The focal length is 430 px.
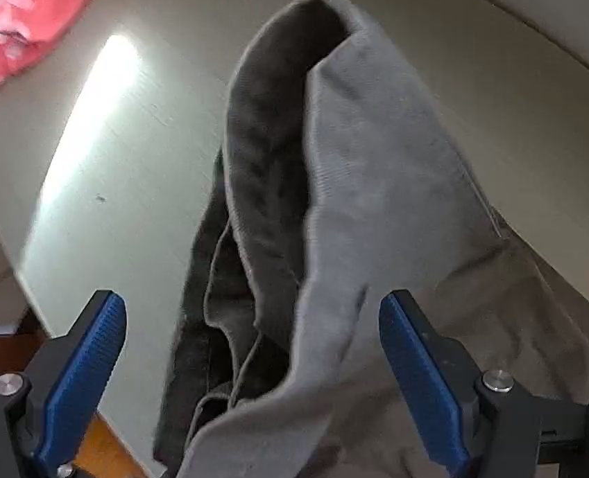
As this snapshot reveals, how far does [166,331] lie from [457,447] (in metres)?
0.256

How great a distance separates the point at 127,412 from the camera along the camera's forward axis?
0.975ft

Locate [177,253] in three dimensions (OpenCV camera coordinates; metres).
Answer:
(-0.083, 0.012, 0.297)

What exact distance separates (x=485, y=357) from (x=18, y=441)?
224mm

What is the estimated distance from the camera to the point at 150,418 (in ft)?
0.944

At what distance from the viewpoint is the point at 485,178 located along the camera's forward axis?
22.5 centimetres

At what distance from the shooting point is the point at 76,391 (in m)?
0.075

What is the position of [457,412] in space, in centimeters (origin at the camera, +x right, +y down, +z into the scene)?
(3.1, 3.3, 7.1)

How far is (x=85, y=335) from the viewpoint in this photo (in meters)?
0.085

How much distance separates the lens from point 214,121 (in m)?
0.301

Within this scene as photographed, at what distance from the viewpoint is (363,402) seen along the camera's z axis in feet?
0.766

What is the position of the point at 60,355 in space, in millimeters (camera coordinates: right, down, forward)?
(-48, 26, 78)

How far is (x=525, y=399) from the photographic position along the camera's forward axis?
0.231 ft

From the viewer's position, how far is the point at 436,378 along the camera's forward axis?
0.080m
